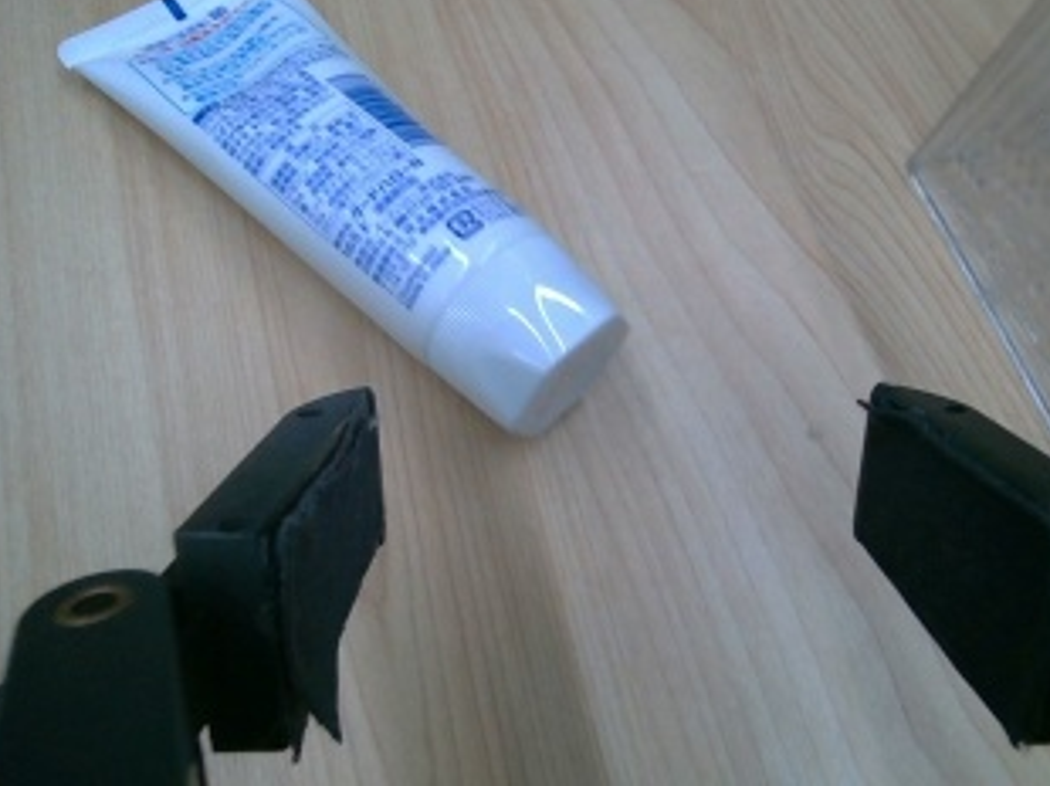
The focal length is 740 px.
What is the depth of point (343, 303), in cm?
18.1
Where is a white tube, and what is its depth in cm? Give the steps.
Position in the image: (228, 66)
Edges: (295, 251), (408, 115)
Span in the image = sqrt((408 - 295)^2 + (251 - 115)^2) = 177 px
True span ≈ 4.0 cm
Depth = focal length * true span / span in the image = 740 * 4.0 / 177 = 16.7 cm
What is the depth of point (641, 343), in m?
0.188
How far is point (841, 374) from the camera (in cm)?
19.3
